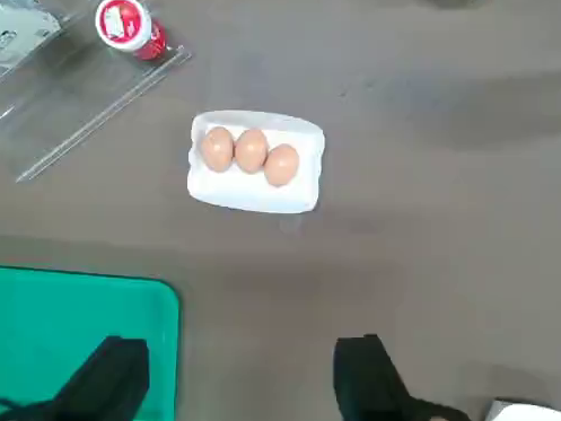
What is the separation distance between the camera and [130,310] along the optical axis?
2.058 ft

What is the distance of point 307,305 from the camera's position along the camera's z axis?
63.2 cm

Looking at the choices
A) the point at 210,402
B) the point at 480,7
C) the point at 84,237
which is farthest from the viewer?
the point at 210,402

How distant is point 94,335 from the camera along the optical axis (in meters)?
0.64

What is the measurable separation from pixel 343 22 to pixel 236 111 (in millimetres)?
180

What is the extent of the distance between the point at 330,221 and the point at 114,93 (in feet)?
1.11

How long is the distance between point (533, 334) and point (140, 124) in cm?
63.8

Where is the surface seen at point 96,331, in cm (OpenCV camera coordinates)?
(-27.0, 17.7, 63.4)

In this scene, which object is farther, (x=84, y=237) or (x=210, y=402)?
(x=210, y=402)

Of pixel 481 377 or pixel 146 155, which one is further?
pixel 481 377

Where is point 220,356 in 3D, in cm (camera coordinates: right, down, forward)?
(-8.9, 21.6, 64.6)

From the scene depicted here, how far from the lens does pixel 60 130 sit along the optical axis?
0.58 metres

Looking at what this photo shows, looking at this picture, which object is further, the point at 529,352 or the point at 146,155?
the point at 529,352

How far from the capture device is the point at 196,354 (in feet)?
2.12

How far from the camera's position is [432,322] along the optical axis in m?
0.64

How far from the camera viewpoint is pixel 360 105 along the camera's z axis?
581 millimetres

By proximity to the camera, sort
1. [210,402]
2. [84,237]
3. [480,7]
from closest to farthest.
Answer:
[480,7] < [84,237] < [210,402]

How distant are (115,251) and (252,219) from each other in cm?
20.0

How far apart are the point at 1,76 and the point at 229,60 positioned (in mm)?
305

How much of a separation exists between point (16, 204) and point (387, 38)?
554 mm

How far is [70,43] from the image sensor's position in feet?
1.84

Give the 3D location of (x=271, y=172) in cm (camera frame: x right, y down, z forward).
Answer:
(-1.2, -4.9, 56.1)

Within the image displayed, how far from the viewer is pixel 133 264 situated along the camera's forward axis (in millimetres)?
618
